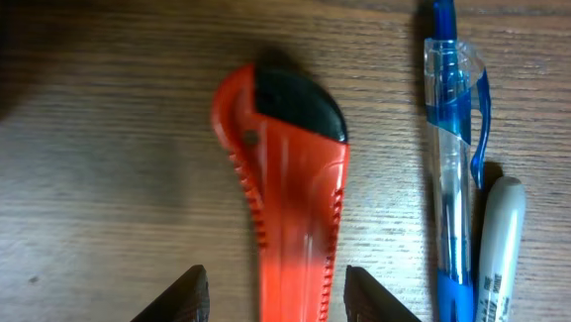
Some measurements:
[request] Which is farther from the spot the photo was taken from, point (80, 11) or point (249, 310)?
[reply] Point (249, 310)
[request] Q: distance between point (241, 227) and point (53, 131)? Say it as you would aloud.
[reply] Seven centimetres
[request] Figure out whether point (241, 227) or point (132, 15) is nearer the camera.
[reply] Point (132, 15)
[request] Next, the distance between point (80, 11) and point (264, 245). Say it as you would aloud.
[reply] Nine centimetres
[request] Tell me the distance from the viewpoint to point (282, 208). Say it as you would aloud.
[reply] Ten centimetres
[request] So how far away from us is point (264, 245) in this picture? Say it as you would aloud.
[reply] Ten centimetres
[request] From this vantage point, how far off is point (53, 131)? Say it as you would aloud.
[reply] Ten centimetres
